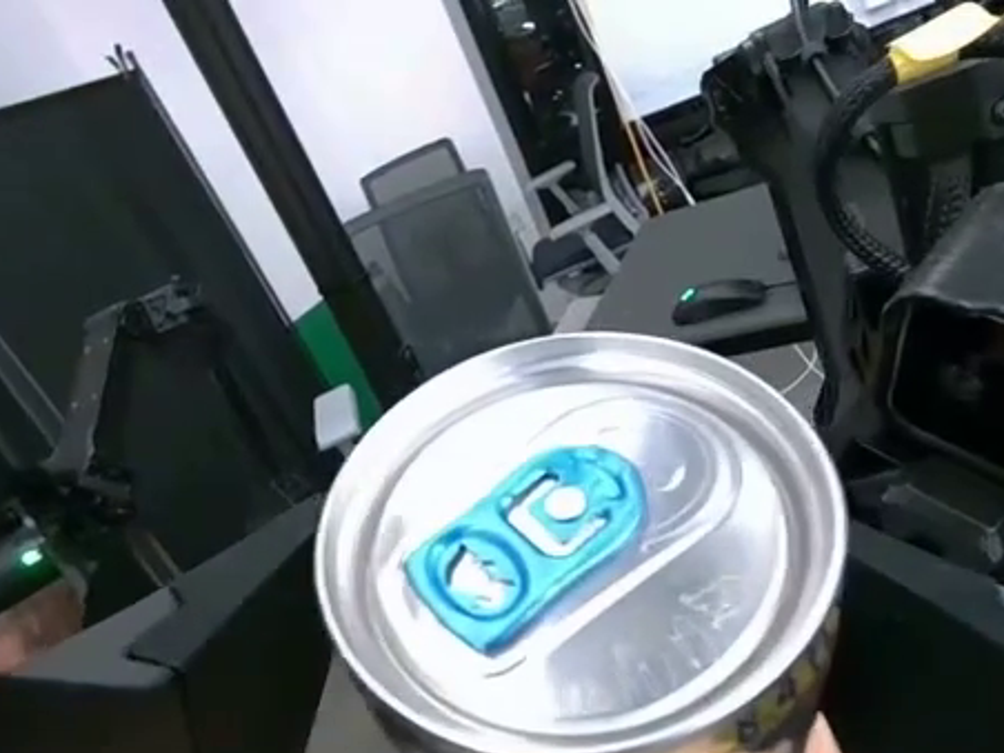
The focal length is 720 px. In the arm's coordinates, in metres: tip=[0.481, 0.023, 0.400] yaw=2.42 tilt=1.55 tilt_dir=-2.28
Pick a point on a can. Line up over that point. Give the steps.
Can: pixel (583, 551)
Where the gripper would land: (573, 521)
Offset right in the image ≈ 0.003 m
Offset up in the image ≈ -0.026 m
Image right, in the arm's axes = (cos(yaw), sin(yaw)) = (cos(2.42), sin(2.42)) = (-0.751, 0.661)
Image up, in the arm's axes = (-sin(yaw), cos(yaw)) = (-0.661, -0.751)
Move = offset right * image right + offset up * image up = 0.003 * (-0.751, 0.661) + (-0.026) * (-0.661, -0.751) = (0.015, 0.022) m
New position = tip + move = (0.481, 0.023) + (0.015, 0.022) = (0.496, 0.045) m
Length of the move = sqrt(0.015^2 + 0.022^2) = 0.027 m
Lined up before the move (within 0.02 m)? 0.027 >= 0.02, so no
